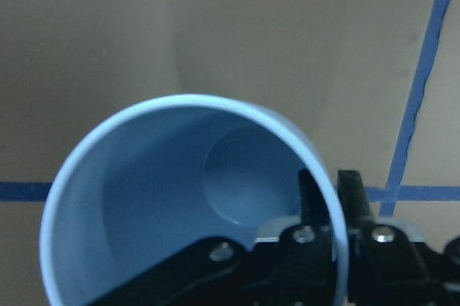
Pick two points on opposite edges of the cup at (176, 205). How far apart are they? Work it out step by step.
Physical span ≈ 8.6 cm
Opposite edges: (44, 207), (339, 204)
Apparent span = √((339 − 44)² + (207 − 204)²) = 295 px
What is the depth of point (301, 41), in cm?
23.5
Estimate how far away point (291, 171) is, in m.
0.244
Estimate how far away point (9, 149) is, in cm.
20.9
